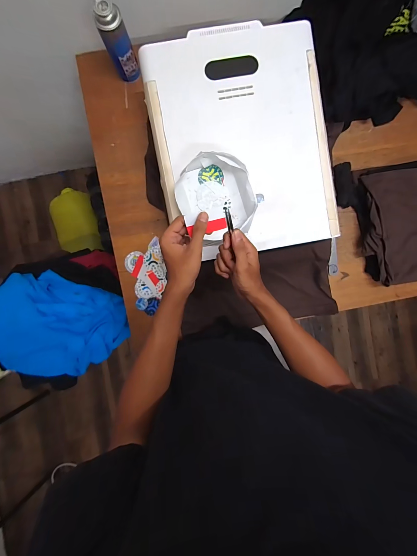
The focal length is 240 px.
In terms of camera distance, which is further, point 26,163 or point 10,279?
point 26,163

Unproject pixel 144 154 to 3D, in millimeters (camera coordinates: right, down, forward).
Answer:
(-185, -363, 701)

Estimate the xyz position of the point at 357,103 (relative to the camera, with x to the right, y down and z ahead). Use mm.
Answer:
(413, -481, 630)

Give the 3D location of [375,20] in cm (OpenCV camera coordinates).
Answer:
(43.1, -66.3, 57.9)

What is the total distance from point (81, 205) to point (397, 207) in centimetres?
135.7

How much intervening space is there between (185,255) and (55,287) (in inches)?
25.61

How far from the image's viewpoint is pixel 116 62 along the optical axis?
0.634m

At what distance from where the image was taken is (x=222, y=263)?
452 mm

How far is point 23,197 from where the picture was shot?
4.948 feet

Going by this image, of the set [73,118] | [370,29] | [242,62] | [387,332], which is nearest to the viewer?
[242,62]

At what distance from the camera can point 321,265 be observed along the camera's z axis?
0.679 metres

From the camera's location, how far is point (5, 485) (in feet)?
4.980

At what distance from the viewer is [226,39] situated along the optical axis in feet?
1.732

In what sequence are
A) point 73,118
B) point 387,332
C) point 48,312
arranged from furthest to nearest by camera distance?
1. point 387,332
2. point 73,118
3. point 48,312

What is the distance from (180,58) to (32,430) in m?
1.999

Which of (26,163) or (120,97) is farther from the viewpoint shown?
(26,163)

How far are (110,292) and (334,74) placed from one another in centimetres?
95.9

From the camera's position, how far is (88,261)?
890mm

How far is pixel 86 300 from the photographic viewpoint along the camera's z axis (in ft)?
2.759

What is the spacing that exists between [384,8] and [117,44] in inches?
26.93

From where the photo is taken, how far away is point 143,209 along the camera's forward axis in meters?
0.711

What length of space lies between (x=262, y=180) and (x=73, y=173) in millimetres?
1418

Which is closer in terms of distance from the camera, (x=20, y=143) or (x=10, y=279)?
(x=10, y=279)
